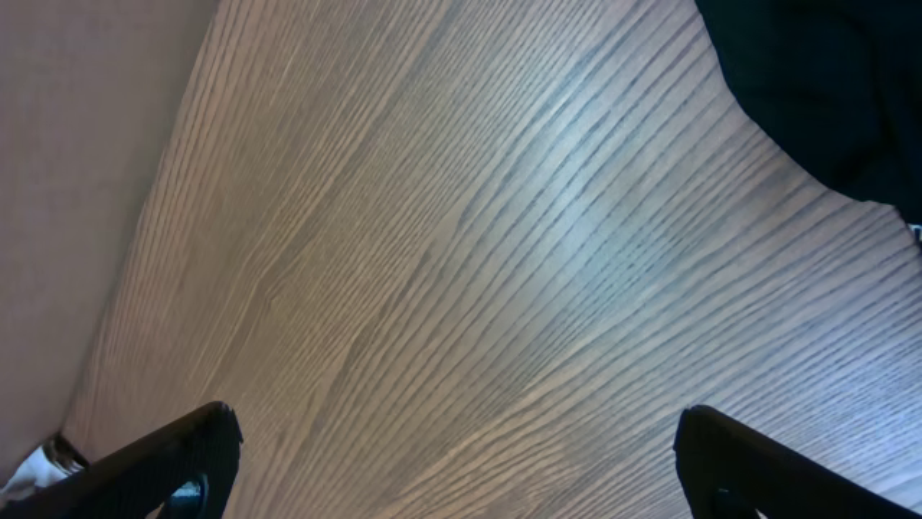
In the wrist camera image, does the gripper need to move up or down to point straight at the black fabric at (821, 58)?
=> up
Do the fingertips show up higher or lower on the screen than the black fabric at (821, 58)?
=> lower
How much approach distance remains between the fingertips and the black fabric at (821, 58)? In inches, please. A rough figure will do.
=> 6 inches
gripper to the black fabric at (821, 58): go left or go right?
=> right
